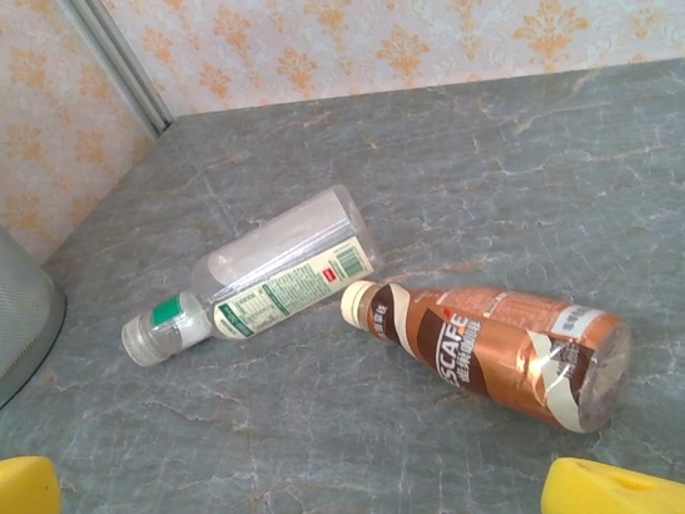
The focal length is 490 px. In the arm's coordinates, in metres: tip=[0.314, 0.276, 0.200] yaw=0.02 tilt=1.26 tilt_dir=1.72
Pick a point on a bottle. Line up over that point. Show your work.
Bottle: at (317, 247)
Spot straight below the gripper: below the picture
Offset right in the picture ≈ -0.036 m
Offset up in the picture ≈ 0.216 m
Picture right, in the arm's axes = (cos(yaw), sin(yaw)) = (cos(0.02), sin(0.02)) = (1.000, 0.020)
Picture up, in the arm's axes = (-sin(yaw), cos(yaw)) = (-0.020, 1.000)
Move = offset right × picture right + offset up × picture up = -0.036 × (1.000, 0.020) + 0.216 × (-0.020, 1.000) = (-0.040, 0.215) m
Target = tip + move = (0.314, 0.276) + (-0.040, 0.215) = (0.274, 0.491) m
Distance to move = √((-0.040)² + 0.215²) = 0.219 m
Lined up to begin with (within 0.02 m)? 0.219 ≥ 0.02, so no
